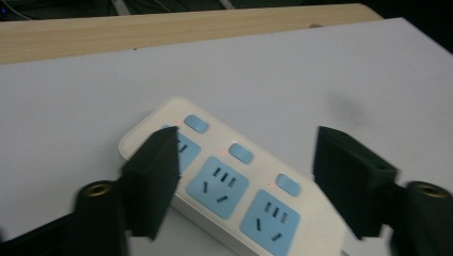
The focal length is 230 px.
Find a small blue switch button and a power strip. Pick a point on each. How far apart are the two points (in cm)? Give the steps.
Small blue switch button: pixel (286, 184), depth ≈ 17.1 cm
Power strip: pixel (259, 205), depth ≈ 15.7 cm
Gap in the image plane ≈ 2.5 cm
Depth gap = 17.1 − 15.7 = 1.4 cm
Distance = √(gap in the image plane² + depth gap²) = √(2.5² + 1.4²) = 2.9 cm
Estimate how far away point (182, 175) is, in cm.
15.5
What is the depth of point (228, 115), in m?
0.234
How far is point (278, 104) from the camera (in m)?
0.261
